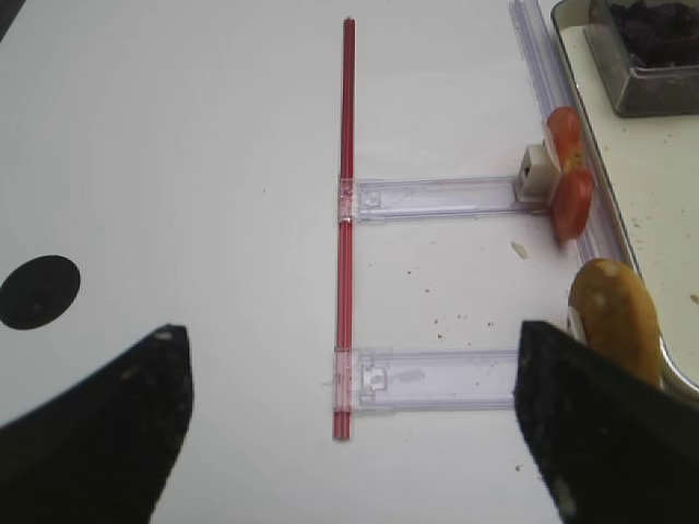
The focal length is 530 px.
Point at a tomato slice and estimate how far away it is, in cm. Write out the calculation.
Pixel: (571, 202)
Endpoints: (563, 240), (579, 168)
Size in the image = √((579 - 563)² + (240 - 168)²) = 74 px
Physical size ≈ 4.8 cm
Distance from the camera = focal length · physical size / size in the image = 530 · 4.8 / 74 = 34.4 cm
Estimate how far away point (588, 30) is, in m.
0.481
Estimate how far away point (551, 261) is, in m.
0.366
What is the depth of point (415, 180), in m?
0.413
